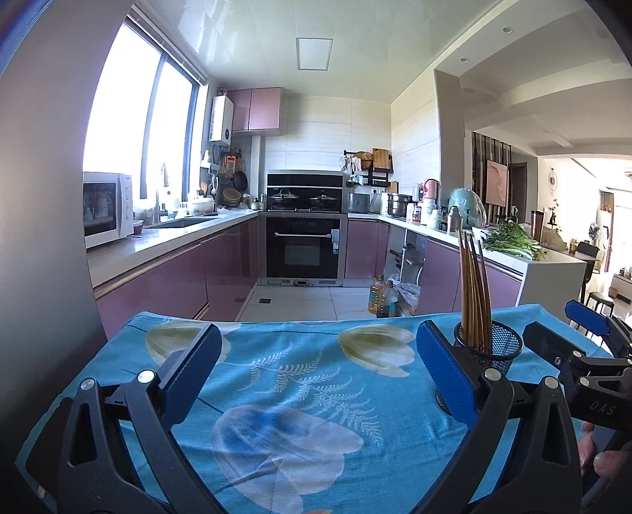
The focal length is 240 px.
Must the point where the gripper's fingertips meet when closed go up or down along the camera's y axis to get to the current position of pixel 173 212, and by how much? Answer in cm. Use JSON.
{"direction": "up", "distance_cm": 34.7}

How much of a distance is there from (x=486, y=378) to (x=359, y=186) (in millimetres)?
3064

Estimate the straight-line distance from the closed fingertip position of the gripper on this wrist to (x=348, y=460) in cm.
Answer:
16.5

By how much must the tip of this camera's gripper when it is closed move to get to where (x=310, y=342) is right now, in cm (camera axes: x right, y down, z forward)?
(-1.2, 9.7, 22.2)

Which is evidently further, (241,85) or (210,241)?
(241,85)

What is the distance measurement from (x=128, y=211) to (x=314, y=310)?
1679 millimetres

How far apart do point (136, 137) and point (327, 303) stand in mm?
2139

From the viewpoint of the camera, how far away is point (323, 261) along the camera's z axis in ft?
8.51

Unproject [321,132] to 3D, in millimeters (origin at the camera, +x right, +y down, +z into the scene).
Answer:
(34, -1561, 2800)

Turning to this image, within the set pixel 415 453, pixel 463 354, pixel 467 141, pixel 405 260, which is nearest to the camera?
pixel 463 354

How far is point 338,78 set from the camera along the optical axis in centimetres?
214.5

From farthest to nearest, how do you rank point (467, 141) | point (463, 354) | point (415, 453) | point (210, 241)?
point (467, 141)
point (210, 241)
point (415, 453)
point (463, 354)

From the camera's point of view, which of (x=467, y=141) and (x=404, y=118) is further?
(x=467, y=141)

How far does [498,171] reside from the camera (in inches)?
119.91

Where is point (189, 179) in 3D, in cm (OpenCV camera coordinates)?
(-128.4, -75.6, 209.4)

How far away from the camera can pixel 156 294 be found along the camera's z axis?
2.151 feet

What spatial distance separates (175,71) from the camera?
4.641 ft

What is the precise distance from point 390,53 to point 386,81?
0.62 metres

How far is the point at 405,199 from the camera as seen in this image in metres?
2.16

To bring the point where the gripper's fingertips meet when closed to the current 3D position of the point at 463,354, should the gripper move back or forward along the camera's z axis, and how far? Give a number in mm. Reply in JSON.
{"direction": "back", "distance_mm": 51}

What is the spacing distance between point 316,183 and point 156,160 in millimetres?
1806

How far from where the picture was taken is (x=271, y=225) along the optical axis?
8.086 feet

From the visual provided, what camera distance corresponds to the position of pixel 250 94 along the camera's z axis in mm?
2371

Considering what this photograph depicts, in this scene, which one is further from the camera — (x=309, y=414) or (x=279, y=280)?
(x=279, y=280)

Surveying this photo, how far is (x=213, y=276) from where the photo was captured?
1.24 m

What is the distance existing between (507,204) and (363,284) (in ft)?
9.92

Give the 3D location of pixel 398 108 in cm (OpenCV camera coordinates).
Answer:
(99.0, -181.7, 249.0)
